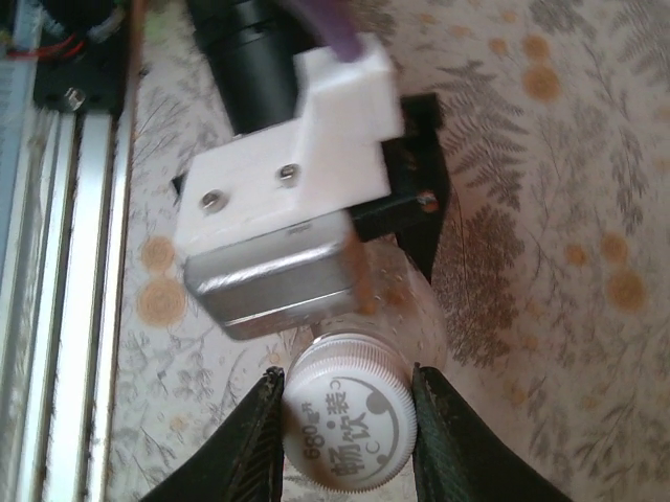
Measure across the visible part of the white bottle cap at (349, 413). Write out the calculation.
Real size ~ 2.7 cm
Edge pixels: (283, 413), (414, 413)
Size in pixels = 414 - 283 = 131 px
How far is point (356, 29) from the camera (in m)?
0.072
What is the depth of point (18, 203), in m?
0.330
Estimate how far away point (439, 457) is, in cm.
6.7
